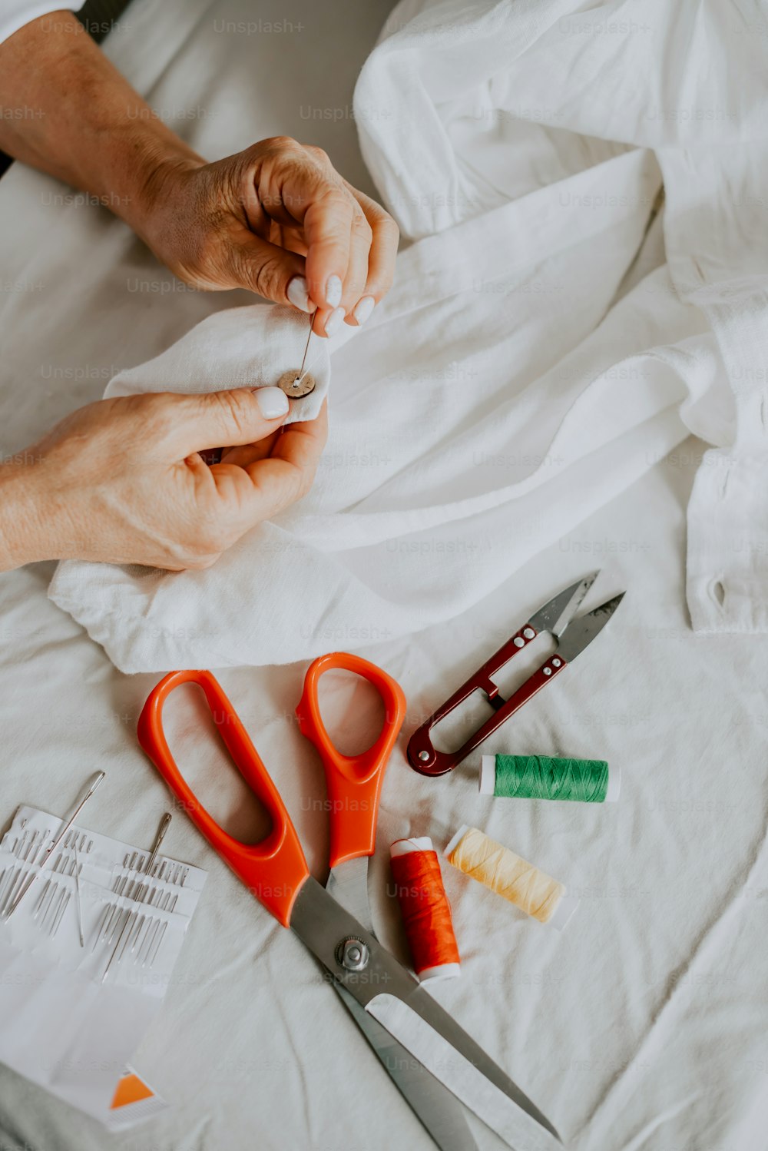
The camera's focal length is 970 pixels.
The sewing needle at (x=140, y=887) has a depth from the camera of 35.2 cm.
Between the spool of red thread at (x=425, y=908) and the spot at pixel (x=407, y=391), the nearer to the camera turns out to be the spool of red thread at (x=425, y=908).
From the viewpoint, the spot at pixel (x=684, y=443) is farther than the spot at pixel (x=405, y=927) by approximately 6.7 cm.
